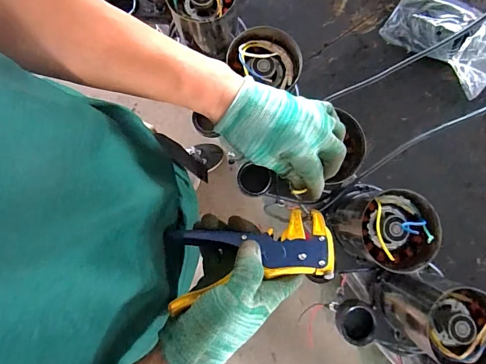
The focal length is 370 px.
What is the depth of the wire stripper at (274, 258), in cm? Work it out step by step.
Opposite edges: (167, 308), (335, 268)
Physical span ≈ 17.9 cm
Apparent span = √((335 − 167)² + (308 − 268)²) = 173 px
Depth = focal length × physical span ÷ apparent span = 370 × 17.9 ÷ 173 = 38.3 cm
